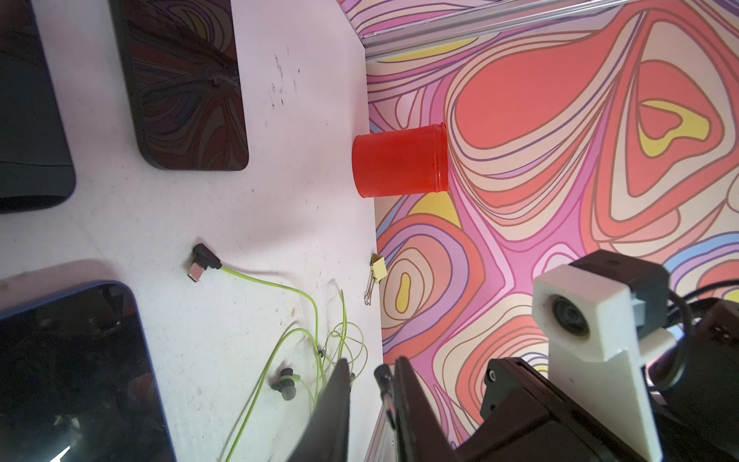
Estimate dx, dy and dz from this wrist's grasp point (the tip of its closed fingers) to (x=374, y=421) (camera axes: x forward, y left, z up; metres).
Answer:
(0.412, -0.007, -0.308)

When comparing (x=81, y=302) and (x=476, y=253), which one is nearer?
(x=81, y=302)

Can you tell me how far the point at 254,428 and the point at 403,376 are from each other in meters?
0.20

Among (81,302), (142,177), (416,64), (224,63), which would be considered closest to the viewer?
(81,302)

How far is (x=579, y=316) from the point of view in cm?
11.4

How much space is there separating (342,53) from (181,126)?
329mm

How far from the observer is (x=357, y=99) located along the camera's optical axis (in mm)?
466

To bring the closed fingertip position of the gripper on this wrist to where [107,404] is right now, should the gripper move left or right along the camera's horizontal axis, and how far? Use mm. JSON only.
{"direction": "left", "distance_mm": 118}

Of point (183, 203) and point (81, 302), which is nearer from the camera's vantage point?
point (81, 302)

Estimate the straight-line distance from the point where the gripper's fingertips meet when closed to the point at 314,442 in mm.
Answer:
38

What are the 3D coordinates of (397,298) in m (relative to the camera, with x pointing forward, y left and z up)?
(0.622, -0.065, -0.162)

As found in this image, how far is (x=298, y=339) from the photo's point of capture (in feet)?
0.88

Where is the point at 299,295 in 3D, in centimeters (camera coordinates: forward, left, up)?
(27.1, 7.5, -6.7)

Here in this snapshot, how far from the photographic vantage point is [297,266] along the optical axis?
0.885ft

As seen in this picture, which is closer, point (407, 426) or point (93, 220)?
point (407, 426)

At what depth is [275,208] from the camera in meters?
0.24

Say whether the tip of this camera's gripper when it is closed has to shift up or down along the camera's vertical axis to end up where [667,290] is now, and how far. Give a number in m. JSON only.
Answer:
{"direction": "up", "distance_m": 0.026}

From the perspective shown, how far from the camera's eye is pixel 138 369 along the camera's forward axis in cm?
12.5

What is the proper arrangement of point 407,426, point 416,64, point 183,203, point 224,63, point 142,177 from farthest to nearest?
point 416,64, point 224,63, point 183,203, point 142,177, point 407,426

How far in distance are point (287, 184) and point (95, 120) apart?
0.15m

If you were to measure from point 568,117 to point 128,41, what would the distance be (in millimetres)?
621

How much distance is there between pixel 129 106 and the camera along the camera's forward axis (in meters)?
0.13

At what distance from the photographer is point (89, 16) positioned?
0.12m

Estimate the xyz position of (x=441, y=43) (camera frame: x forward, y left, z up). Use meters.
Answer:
(0.531, -0.145, 0.354)

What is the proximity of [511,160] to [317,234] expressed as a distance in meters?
0.43

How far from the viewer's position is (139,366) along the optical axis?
0.413ft

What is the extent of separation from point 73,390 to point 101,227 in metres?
0.06
